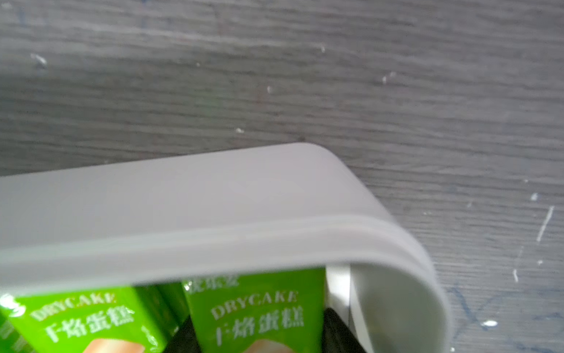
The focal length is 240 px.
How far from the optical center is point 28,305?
0.067 m

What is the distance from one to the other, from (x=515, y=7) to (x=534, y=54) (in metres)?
0.017

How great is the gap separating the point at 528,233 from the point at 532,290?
3.3 centimetres

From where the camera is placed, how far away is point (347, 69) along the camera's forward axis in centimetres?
8.4

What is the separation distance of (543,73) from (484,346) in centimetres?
12.9

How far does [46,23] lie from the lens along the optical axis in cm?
7.4

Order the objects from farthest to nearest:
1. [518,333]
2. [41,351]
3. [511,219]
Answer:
[518,333], [511,219], [41,351]

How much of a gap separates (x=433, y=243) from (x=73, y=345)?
140mm

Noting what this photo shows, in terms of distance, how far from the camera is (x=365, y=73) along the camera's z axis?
0.276 feet

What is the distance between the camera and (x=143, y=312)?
7.2cm

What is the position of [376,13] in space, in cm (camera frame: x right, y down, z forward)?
(2.9, -4.8, 7.8)

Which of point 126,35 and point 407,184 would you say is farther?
point 407,184

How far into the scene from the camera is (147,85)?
0.268 feet

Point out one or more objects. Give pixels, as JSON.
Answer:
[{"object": "corner wall", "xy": [403, 300]}]

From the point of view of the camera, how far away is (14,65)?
0.077 m

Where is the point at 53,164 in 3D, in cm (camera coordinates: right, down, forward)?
(-8.7, -0.4, 8.9)

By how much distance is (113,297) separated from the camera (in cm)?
6.9

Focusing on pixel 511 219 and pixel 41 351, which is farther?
pixel 511 219
